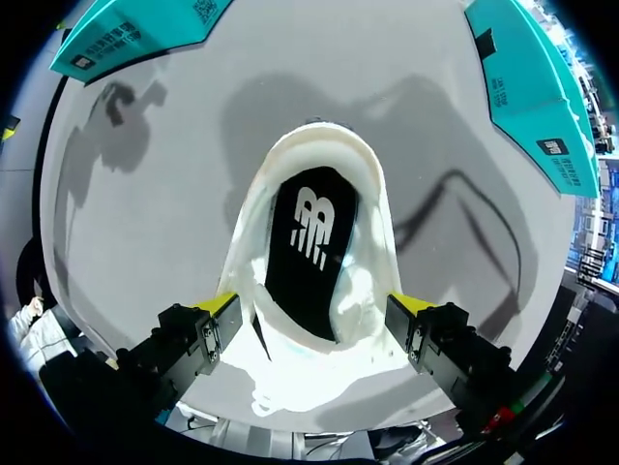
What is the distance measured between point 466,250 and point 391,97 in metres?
0.202

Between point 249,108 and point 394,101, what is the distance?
149 millimetres

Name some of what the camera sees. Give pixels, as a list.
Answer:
- dark insole (310,243)

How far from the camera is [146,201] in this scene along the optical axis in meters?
0.180

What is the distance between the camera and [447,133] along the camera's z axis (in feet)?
0.602

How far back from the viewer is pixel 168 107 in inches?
6.54

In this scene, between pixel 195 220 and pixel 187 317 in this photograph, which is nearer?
pixel 187 317

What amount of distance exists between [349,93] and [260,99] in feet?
0.292

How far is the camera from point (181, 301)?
197mm

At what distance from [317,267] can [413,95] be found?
0.207m

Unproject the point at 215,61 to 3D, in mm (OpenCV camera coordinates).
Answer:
(-114, -187, 161)

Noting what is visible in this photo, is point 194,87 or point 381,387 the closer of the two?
point 194,87

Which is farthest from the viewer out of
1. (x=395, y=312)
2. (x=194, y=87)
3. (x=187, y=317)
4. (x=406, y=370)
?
(x=406, y=370)

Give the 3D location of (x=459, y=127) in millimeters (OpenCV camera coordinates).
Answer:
(177, -116, 183)

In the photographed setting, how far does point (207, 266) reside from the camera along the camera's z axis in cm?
19.3

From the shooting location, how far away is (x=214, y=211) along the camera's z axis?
18.6 centimetres

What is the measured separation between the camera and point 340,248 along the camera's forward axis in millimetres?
146

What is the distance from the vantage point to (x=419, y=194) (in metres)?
0.192
